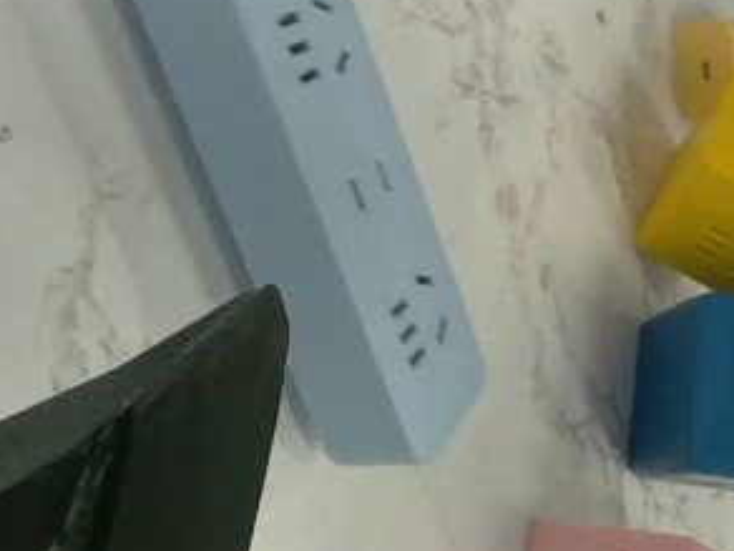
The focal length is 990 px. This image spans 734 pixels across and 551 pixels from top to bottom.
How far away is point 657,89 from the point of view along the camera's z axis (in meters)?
0.390

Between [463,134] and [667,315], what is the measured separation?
105 millimetres

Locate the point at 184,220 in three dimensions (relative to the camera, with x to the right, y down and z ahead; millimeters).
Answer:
(-40, -13, 233)

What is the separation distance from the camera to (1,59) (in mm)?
205

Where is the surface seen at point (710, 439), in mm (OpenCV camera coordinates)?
(108, 52, 303)

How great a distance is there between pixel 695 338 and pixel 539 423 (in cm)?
5.9

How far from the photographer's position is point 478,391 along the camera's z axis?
0.257 metres

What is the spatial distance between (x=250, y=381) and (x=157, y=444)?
0.032 m

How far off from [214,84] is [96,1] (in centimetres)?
3.3

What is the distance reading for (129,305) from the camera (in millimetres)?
222

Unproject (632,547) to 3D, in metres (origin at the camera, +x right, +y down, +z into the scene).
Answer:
(0.078, 0.079, 0.287)

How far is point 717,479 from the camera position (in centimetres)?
30.7

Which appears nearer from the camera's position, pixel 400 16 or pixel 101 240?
pixel 101 240

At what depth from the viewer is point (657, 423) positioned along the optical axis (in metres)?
0.334

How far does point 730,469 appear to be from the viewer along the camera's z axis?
11.89 inches

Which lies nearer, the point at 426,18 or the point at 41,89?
the point at 41,89

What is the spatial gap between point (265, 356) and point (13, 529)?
66 millimetres

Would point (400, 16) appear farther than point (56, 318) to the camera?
Yes

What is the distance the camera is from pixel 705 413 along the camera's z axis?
305 mm

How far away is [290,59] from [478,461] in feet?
0.469

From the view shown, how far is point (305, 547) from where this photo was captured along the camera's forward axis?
25.3 centimetres
